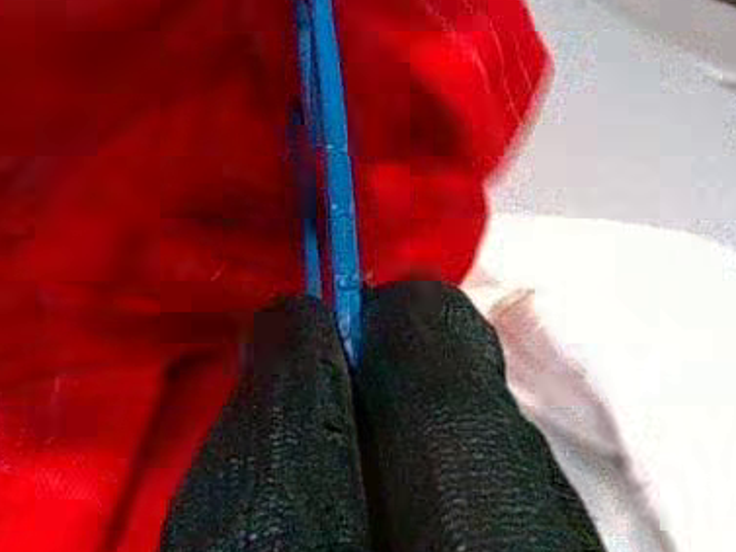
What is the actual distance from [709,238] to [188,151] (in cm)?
35.3

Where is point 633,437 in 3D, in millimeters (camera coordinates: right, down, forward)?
(96, 59, 303)

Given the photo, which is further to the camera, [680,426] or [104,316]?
[680,426]

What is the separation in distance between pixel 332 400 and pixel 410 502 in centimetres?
1.2

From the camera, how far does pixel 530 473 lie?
2.55 inches

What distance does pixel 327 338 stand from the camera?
0.271 ft

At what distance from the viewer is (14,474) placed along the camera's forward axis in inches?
7.38

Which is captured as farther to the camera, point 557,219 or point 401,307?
point 557,219

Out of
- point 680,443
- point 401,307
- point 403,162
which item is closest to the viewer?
point 401,307

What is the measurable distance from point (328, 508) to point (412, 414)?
0.54 inches

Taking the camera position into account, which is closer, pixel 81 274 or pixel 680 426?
pixel 81 274

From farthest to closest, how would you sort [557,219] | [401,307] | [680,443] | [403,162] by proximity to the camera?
[557,219] → [680,443] → [403,162] → [401,307]

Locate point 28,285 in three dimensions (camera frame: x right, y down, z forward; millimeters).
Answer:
(-84, 2, 187)

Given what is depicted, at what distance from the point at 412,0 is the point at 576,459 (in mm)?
204

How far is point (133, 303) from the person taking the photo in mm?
190

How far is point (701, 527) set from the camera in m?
0.283

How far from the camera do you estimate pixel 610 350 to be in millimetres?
331

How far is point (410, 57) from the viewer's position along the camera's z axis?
15.8 cm

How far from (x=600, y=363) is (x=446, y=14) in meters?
0.200

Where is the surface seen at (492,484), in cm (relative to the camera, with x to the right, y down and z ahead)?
(0.9, 1.6, 6.3)

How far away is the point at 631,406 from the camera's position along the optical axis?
1.024ft

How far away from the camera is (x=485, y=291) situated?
0.341 meters

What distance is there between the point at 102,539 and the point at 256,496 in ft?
0.489
